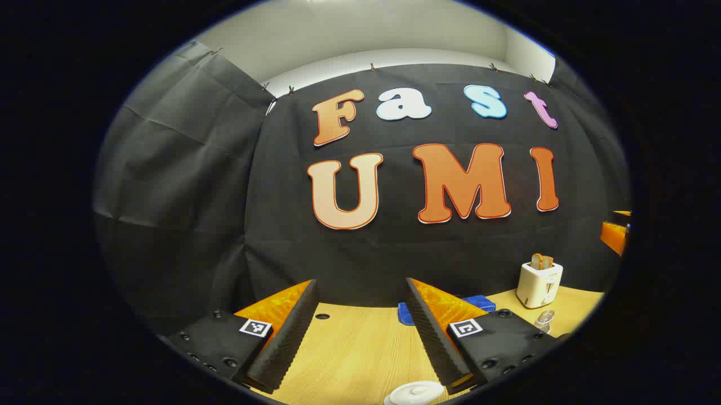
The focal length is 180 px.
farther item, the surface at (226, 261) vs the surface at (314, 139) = The surface at (314, 139).
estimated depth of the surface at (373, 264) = 25.8 inches.
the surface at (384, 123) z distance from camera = 27.0 inches.
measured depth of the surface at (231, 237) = 23.7 inches.
